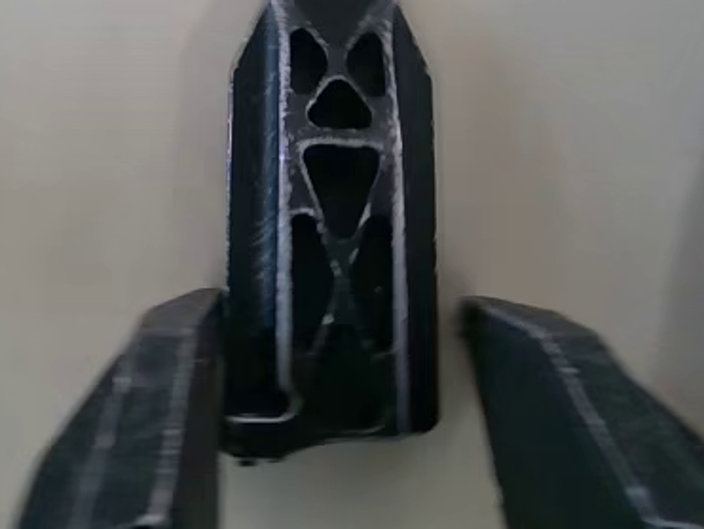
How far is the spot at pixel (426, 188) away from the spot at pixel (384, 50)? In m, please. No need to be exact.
Approximately 0.02 m
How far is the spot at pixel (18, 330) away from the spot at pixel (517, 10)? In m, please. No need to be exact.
Approximately 0.08 m
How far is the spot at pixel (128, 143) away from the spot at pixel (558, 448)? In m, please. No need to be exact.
Approximately 0.07 m
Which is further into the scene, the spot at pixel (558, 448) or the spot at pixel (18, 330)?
The spot at pixel (18, 330)
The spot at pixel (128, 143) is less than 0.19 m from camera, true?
Yes
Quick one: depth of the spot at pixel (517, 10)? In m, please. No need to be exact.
Approximately 0.11 m
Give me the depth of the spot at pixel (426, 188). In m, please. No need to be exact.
Approximately 0.09 m
